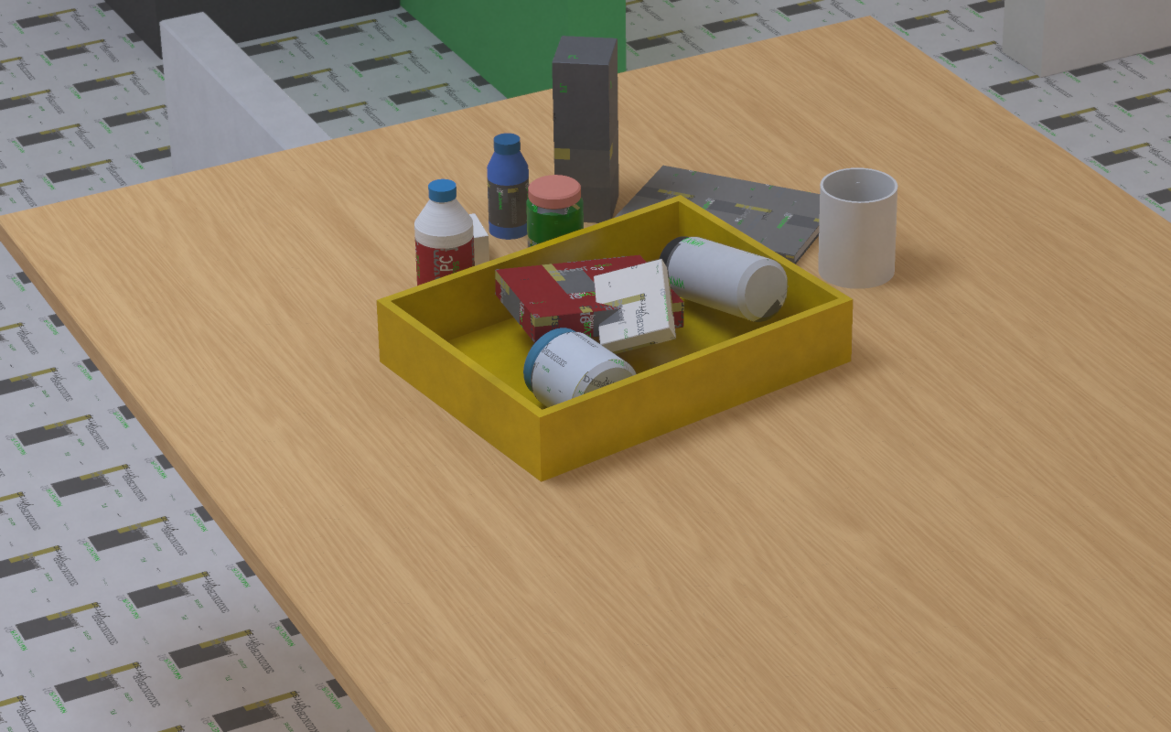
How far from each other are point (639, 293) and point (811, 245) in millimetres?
361

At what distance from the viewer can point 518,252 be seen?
354.0 centimetres

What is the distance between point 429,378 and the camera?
3.409 metres

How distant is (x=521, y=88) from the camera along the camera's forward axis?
555.9 cm

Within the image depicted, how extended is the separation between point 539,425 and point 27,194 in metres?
2.297

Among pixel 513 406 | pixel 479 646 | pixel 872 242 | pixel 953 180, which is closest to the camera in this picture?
pixel 479 646

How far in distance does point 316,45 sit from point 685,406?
8.594ft

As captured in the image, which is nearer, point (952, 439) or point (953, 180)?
point (952, 439)

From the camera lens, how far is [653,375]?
3312mm

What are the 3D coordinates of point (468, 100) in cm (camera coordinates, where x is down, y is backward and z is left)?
(-45.5, -563.3, 20.0)

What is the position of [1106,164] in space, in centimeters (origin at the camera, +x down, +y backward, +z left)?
(-33.1, -538.7, -85.4)

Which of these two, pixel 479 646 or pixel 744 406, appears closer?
pixel 479 646

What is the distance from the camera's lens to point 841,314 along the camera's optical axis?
3.439 meters

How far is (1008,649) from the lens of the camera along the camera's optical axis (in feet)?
9.902

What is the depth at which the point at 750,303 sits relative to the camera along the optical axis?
345.1 centimetres

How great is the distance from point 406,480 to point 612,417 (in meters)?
0.216

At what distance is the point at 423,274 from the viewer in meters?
3.551
